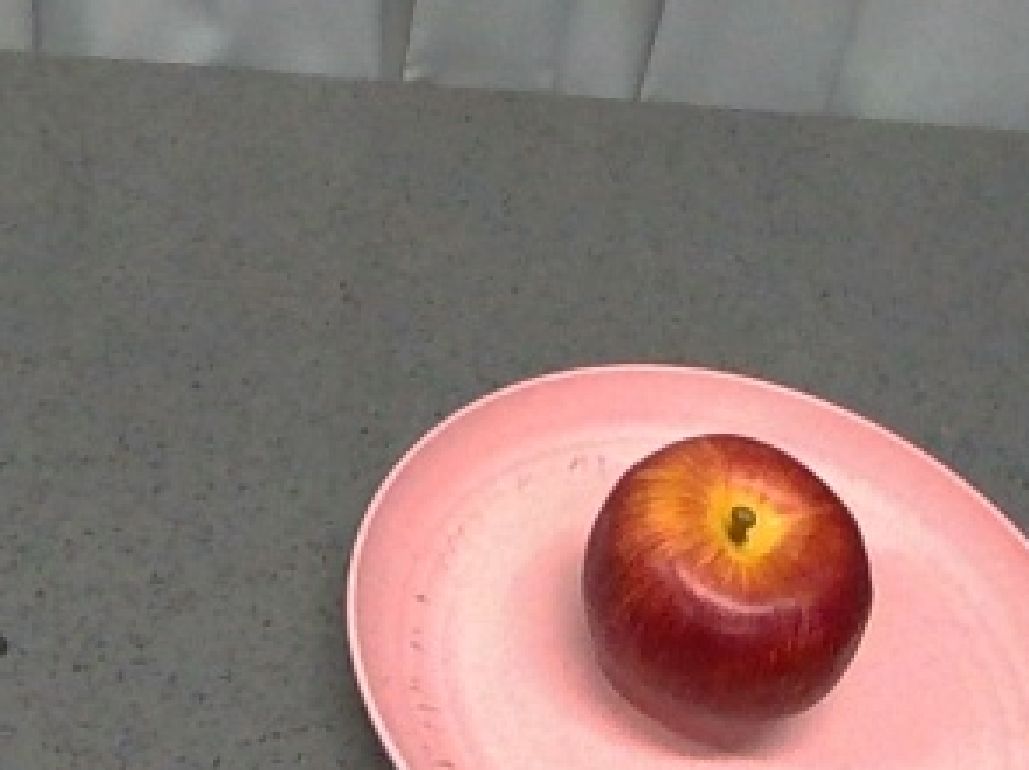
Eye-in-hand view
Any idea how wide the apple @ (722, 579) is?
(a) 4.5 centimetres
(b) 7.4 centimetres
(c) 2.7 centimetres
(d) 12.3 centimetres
(b) 7.4 centimetres
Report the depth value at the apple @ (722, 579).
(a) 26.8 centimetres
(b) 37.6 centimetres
(b) 37.6 centimetres
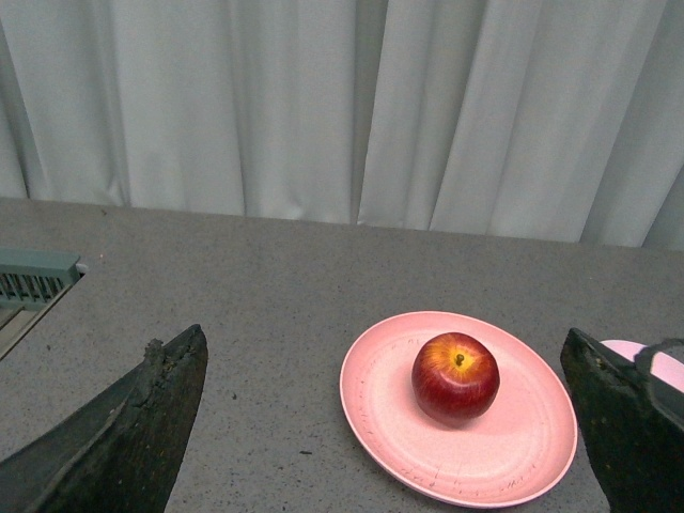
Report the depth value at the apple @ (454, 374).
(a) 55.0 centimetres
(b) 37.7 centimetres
(b) 37.7 centimetres
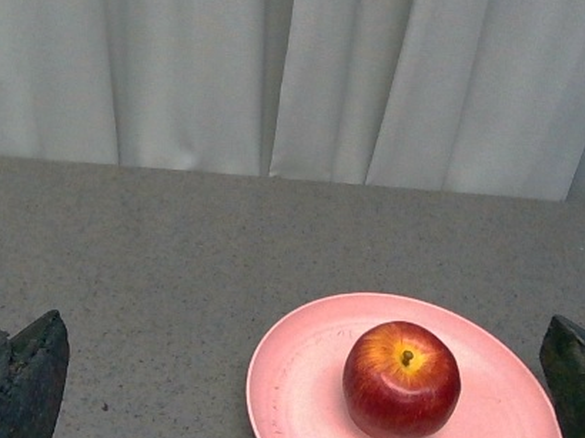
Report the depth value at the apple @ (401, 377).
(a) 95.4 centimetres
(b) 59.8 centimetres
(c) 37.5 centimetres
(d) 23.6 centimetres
(c) 37.5 centimetres
